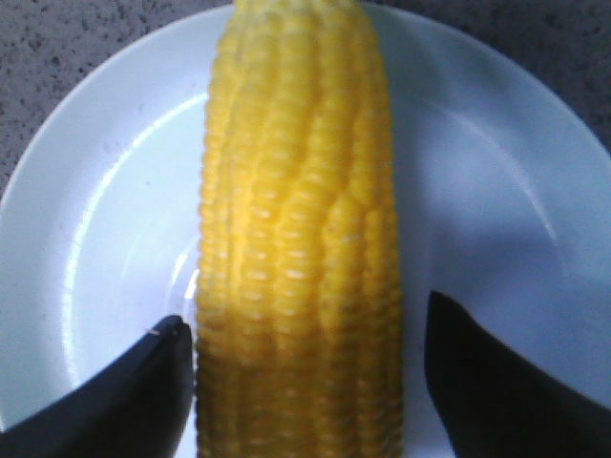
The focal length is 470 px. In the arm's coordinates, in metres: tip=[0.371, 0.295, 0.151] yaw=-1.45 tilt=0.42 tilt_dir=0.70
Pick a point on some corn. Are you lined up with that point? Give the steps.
Corn: at (300, 288)
Spot straight below the gripper: (314, 346)
Gap right in the image ≈ 0.003 m
Gap up in the image ≈ 0.019 m
Image right, in the arm's axes = (cos(yaw), sin(yaw)) = (cos(-1.45), sin(-1.45)) = (0.121, -0.993)
Image up, in the arm's axes = (-sin(yaw), cos(yaw)) = (0.993, 0.121)
Move = gap right × image right + gap up × image up = 0.003 × (0.121, -0.993) + 0.019 × (0.993, 0.121) = (0.019, -0.001) m
New position = tip + move = (0.371, 0.295) + (0.019, -0.001) = (0.390, 0.294) m
Length of the move = √(0.019² + (-0.001)²) = 0.019 m
Lined up (within 0.02 m)? 0.019 < 0.02, so yes
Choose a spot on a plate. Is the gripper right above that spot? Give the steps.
Plate: at (503, 176)
Spot straight below the gripper: (314, 346)
Gap right in the image ≈ 0.047 m
Gap up in the image ≈ 0.042 m
Image right, in the arm's axes = (cos(yaw), sin(yaw)) = (cos(-1.45), sin(-1.45)) = (0.121, -0.993)
Image up, in the arm's axes = (-sin(yaw), cos(yaw)) = (0.993, 0.121)
Move = gap right × image right + gap up × image up = 0.047 × (0.121, -0.993) + 0.042 × (0.993, 0.121) = (0.047, -0.042) m
New position = tip + move = (0.371, 0.295) + (0.047, -0.042) = (0.418, 0.253) m
Length of the move = √(0.047² + (-0.042)²) = 0.063 m
Lined up (within 0.02 m)? 0.063 ≥ 0.02, so no
